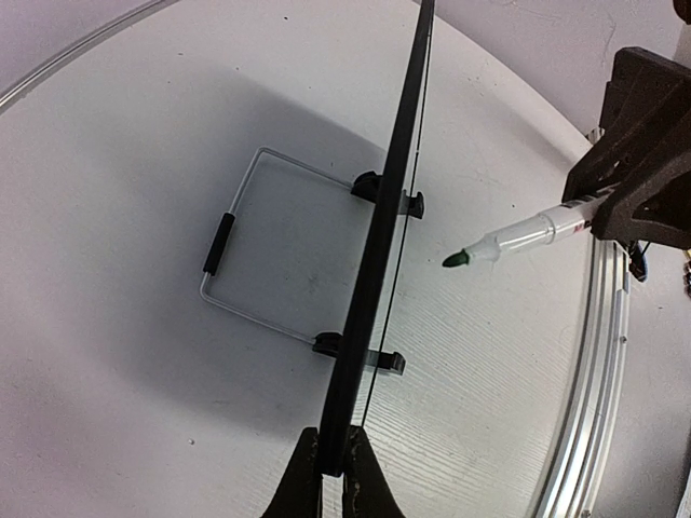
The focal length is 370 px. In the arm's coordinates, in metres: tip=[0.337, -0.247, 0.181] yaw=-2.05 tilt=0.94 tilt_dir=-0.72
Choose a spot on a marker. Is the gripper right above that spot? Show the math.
Marker: pixel (569, 218)
Where the gripper would land: (263, 426)
Error right in the image ≈ 0.060 m
Error up in the image ≈ 0.056 m
Image right, in the arm's axes = (cos(yaw), sin(yaw)) = (cos(-2.05), sin(-2.05)) = (-0.461, -0.887)
Image up, in the arm's axes = (-sin(yaw), cos(yaw)) = (0.887, -0.461)
Move = error right · image right + error up · image up = 0.060 · (-0.461, -0.887) + 0.056 · (0.887, -0.461) = (0.022, -0.079) m
Target = tip + move = (0.337, -0.247) + (0.022, -0.079) = (0.359, -0.326) m
Length of the move = √(0.022² + (-0.079)²) = 0.082 m
Lined up (within 0.02 m)? 0.082 ≥ 0.02, so no
